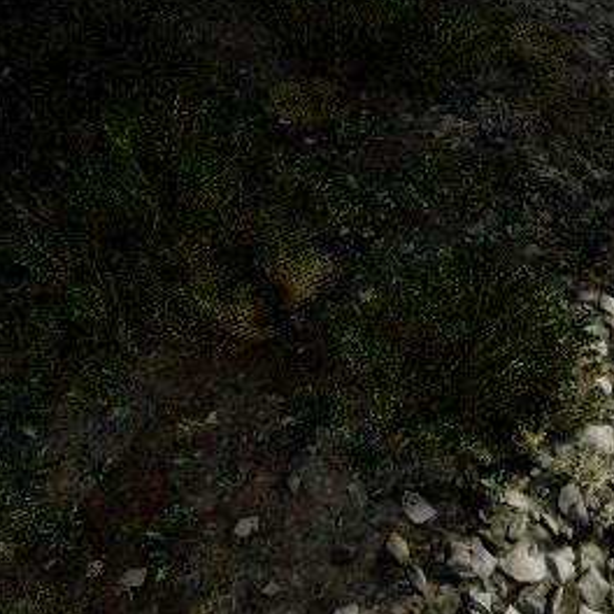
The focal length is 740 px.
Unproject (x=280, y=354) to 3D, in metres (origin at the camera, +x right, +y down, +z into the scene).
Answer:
(-0.13, 0.27, 4.40)

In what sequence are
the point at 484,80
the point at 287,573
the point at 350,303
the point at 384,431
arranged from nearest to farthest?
the point at 287,573, the point at 384,431, the point at 350,303, the point at 484,80

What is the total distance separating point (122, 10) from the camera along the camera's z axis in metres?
6.51

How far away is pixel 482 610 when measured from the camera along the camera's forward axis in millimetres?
3605

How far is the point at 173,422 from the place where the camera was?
165 inches

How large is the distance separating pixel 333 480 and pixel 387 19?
420 centimetres

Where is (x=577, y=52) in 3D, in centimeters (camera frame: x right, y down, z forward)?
(261, -244, 677)

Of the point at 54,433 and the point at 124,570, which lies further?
the point at 54,433

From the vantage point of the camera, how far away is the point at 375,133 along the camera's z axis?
19.2 ft

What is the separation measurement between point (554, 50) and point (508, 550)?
500 centimetres

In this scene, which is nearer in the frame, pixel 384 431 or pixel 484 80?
pixel 384 431

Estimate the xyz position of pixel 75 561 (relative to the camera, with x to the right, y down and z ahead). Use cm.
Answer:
(-110, 124, 387)

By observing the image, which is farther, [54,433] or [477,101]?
[477,101]

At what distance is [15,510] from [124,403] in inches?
28.8

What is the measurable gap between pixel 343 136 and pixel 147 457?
109 inches

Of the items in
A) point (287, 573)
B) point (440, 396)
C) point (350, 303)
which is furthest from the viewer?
point (350, 303)

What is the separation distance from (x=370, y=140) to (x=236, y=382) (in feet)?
8.19

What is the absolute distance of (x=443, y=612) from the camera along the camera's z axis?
11.9 feet

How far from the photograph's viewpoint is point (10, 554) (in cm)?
380

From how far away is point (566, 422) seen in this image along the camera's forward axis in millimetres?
4144

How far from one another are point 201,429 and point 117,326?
0.73 metres

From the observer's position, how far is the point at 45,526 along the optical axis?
3.91 metres

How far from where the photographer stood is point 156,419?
4210 mm
